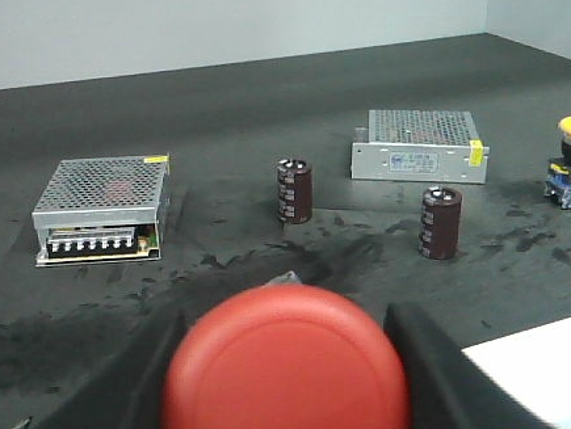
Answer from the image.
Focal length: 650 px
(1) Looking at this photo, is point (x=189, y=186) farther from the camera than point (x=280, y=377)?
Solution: Yes
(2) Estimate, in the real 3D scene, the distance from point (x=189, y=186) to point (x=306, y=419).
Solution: 55.1 cm
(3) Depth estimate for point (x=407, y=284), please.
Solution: 48.4 cm, roughly.
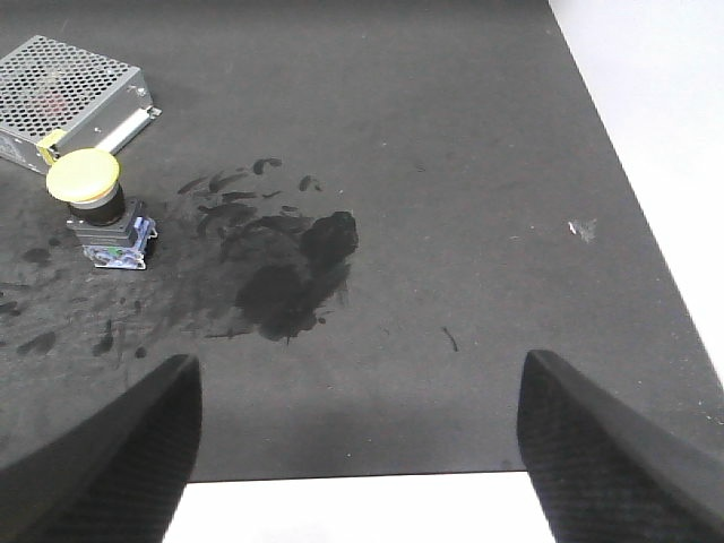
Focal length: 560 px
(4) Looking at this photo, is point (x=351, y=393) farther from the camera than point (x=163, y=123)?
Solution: No
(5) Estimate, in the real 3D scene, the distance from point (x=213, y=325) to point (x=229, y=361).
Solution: 2.7 cm
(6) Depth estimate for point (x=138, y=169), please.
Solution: 42.2 cm, roughly.
